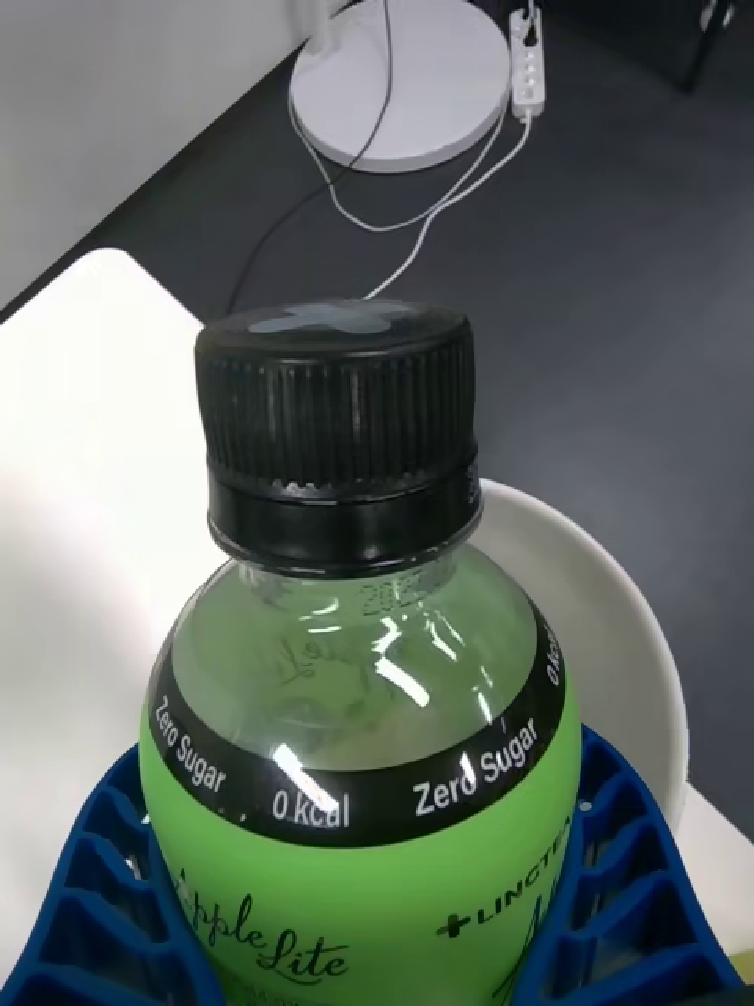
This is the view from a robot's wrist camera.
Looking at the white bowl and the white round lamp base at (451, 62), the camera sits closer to the white bowl.
